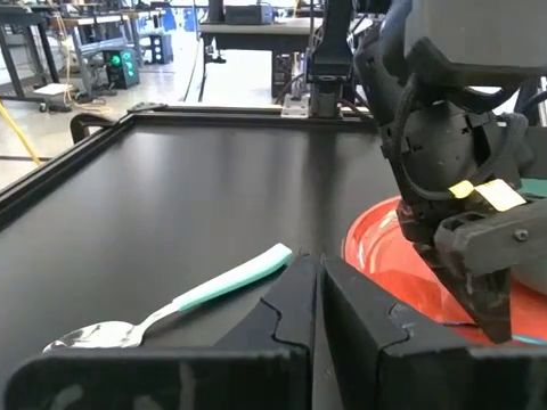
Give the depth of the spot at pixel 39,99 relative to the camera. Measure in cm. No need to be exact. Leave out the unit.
370

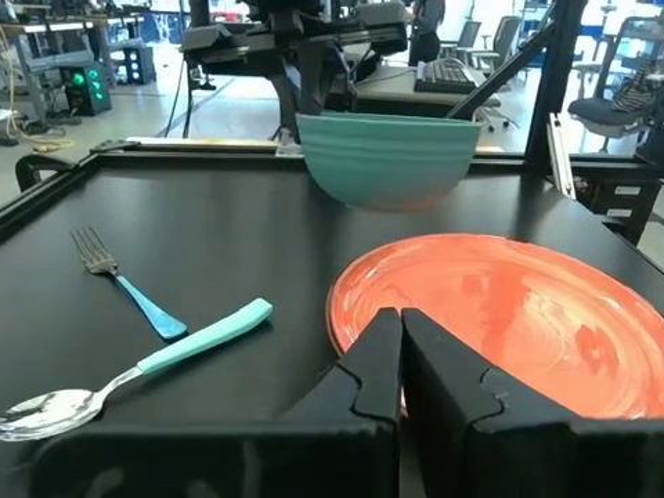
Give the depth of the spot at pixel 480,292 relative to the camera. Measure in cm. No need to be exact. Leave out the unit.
40

